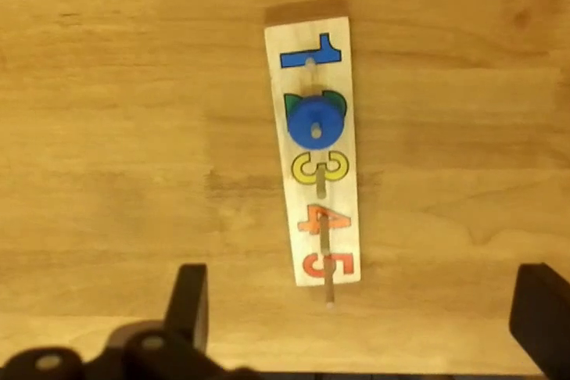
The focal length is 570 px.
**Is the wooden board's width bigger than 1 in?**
Yes

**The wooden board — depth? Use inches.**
17.1 in

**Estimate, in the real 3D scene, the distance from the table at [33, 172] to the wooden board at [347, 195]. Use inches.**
9.5 in

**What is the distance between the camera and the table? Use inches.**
17.3 in

